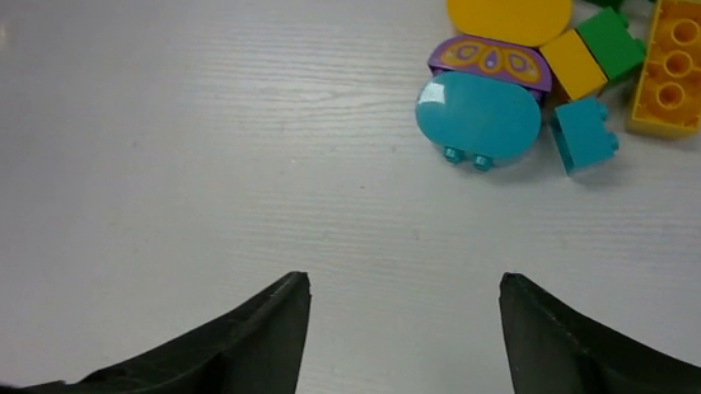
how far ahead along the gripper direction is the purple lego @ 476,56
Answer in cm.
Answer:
Approx. 14.1 centimeters.
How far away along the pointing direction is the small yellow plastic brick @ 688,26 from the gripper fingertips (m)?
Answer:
Approx. 0.146 meters.
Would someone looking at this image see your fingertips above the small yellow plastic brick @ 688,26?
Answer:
No.
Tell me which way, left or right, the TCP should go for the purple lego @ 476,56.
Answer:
Right.
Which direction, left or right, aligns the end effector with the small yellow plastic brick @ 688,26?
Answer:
Right.
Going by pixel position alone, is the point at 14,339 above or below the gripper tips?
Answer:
Below.
